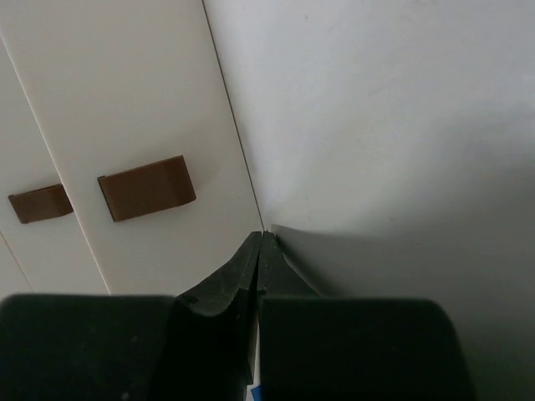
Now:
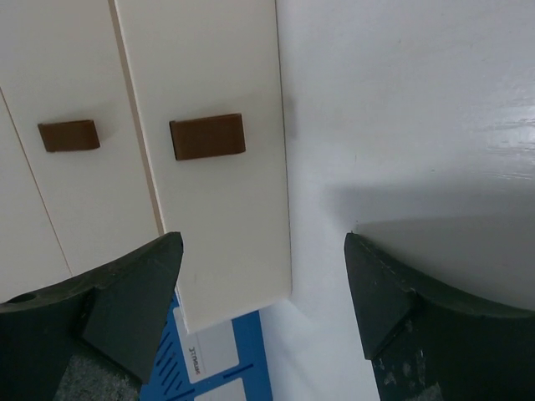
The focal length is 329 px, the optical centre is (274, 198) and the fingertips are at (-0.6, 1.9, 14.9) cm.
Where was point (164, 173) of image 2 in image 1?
[101, 238]
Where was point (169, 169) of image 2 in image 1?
[105, 233]
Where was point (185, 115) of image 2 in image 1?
[117, 168]
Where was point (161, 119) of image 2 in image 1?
[88, 176]
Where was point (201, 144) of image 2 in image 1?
[138, 199]
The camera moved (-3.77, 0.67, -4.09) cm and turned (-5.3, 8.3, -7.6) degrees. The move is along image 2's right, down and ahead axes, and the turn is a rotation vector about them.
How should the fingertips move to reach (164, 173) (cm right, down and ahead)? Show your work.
Same point in image 1: (101, 238)
Lens distortion: small
Corrected for the turn = (101, 238) rotated by (5.3, -8.3, 7.6) degrees = (33, 181)
Parallax in x = 33 - 164 = -131 px
Pixels from centre = 33 - 274 = -241 px
Depth = (focal length * move right - pixels from centre * move ahead) / parallax = (329 * (-3.77) - (-241) * (-4.09)) / (-131) = (-1240.33 - 985.69) / (-131) = -2226.02 / (-131) = 17.0 cm
Right of the camera = (x - centre x) * depth / focal length = (164 - 274) * 17.0 / 329 = -5.7 cm
Down from the camera = (y - centre y) * depth / focal length = (173 - 198) * 17.0 / 329 = -1.3 cm
From the fingertips = (right, down, depth) - fingertips = (-5.7, -1.3, 17.0) - (-0.6, 1.9, 14.9) = (-5.1, -3.2, 2.1) cm
Between the fingers? no
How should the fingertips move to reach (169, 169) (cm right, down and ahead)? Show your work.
Same point in image 1: (105, 233)
Lens distortion: small
Corrected for the turn = (105, 233) rotated by (5.3, -8.3, 7.6) degrees = (39, 176)
Parallax in x = 39 - 169 = -130 px
Pixels from centre = 39 - 274 = -235 px
Depth = (focal length * move right - pixels from centre * move ahead) / parallax = (329 * (-3.77) - (-235) * (-4.09)) / (-130) = (-1240.33 - 961.15) / (-130) = -2201.48 / (-130) = 16.9 cm
Right of the camera = (x - centre x) * depth / focal length = (169 - 274) * 16.9 / 329 = -5.4 cm
Down from the camera = (y - centre y) * depth / focal length = (169 - 198) * 16.9 / 329 = -1.5 cm
From the fingertips = (right, down, depth) - fingertips = (-5.4, -1.5, 16.9) - (-0.6, 1.9, 14.9) = (-4.8, -3.4, 2.0) cm
Between the fingers? no
